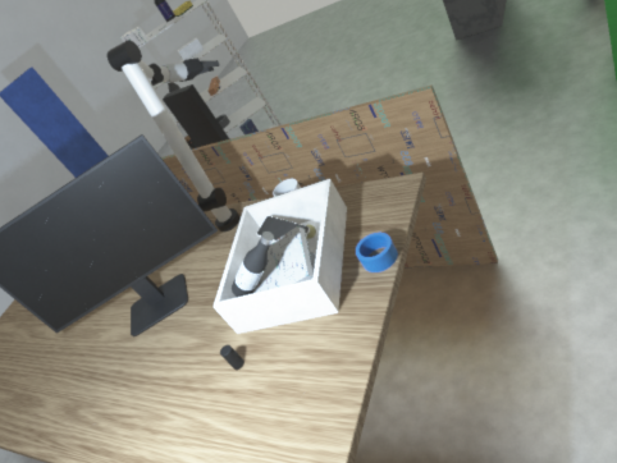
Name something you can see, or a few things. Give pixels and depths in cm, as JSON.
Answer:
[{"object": "monitor", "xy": [99, 242], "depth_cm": 147.3}, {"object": "bottle", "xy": [252, 266], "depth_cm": 128.0}]

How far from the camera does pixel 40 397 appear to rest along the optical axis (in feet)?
5.232

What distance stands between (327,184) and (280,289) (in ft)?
1.256

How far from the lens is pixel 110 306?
179.1 centimetres

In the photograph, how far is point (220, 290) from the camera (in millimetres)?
1348

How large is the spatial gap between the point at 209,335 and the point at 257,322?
18.2 cm

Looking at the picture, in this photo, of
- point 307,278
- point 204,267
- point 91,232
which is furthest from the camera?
point 204,267

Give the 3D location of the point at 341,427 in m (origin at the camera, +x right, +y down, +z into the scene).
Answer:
(0.065, 0.397, 1.044)

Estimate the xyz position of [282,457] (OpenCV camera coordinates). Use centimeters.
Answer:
(-5.5, 46.4, 105.6)

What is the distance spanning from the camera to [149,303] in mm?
1646

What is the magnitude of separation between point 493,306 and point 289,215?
91.4cm

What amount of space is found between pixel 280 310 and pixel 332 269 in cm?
16.7

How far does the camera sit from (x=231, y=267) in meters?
1.417

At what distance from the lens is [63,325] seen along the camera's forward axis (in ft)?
5.178

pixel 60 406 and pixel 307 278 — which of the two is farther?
pixel 60 406

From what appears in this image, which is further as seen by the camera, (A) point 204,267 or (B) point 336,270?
(A) point 204,267

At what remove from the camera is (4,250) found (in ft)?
4.585

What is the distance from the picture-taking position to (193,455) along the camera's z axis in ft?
3.799
